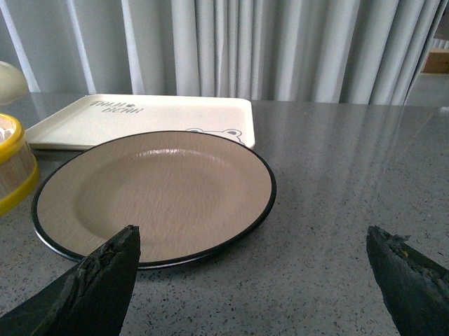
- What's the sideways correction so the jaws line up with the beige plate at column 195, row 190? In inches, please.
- Left by 1.6 in.
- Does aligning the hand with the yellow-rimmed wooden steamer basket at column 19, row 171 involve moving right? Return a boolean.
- False
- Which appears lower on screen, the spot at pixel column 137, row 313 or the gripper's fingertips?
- The spot at pixel column 137, row 313.
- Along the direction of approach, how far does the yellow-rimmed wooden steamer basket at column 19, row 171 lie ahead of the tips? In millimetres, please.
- 200 mm.
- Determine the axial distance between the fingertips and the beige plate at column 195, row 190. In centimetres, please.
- 18.0 cm.
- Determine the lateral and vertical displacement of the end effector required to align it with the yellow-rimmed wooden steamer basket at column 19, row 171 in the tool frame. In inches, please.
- Left by 9.7 in and down by 3.5 in.
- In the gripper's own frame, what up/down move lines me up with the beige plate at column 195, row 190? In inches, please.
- Down by 4.1 in.
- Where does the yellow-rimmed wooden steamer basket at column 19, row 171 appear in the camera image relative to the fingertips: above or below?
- Above.
